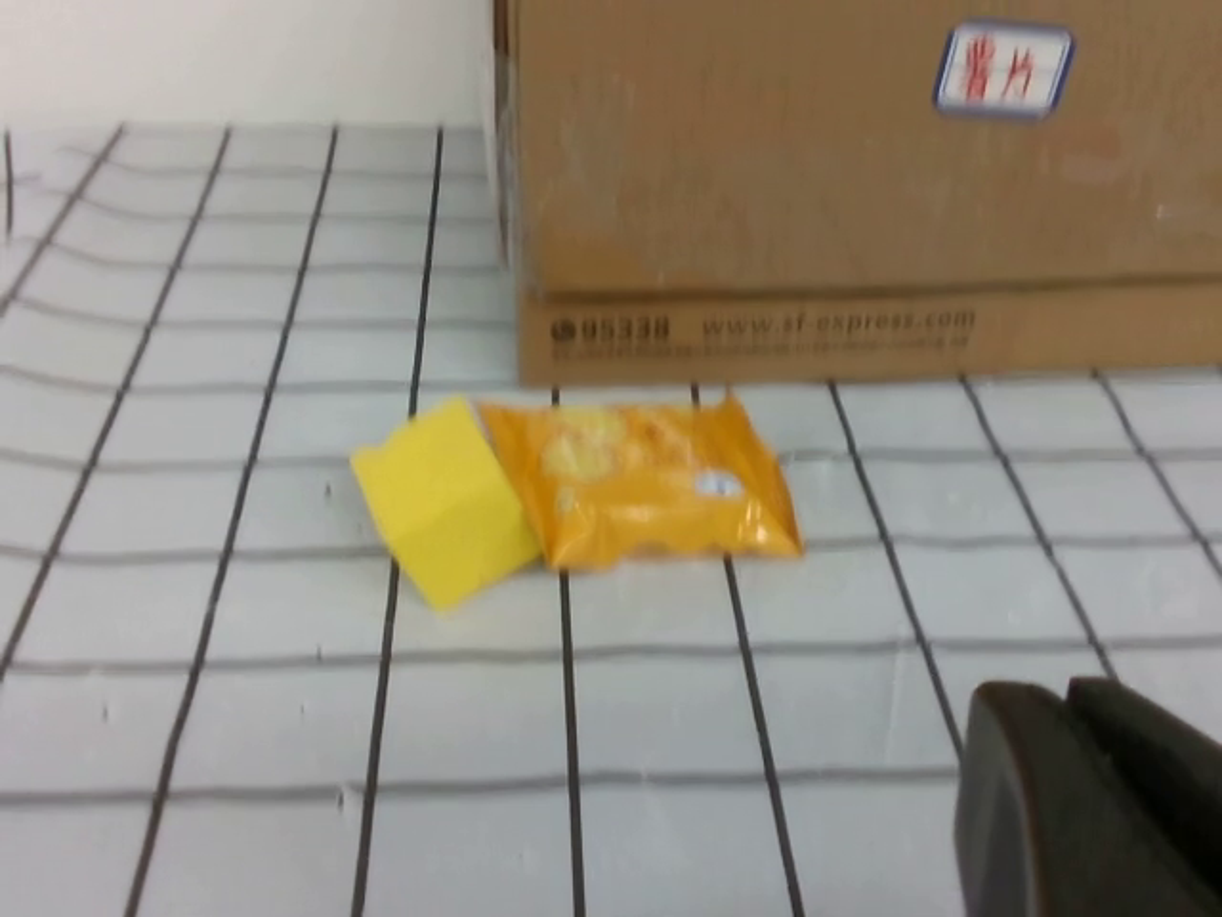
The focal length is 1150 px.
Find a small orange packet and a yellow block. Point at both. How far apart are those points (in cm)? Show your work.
Small orange packet: pixel (642, 484), depth ≈ 32.8 cm
Yellow block: pixel (443, 503), depth ≈ 30.6 cm
Offset in the image plane ≈ 5.4 cm
Depth offset = 32.8 − 30.6 = 2.2 cm
Total distance = √(offset in the image plane² + depth offset²) = √(5.4² + 2.2²) = 5.8 cm
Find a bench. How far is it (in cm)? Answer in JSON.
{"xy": [230, 728], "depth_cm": 29.3}
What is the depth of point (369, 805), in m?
0.277
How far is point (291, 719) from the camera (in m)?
0.295
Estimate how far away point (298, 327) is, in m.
0.432
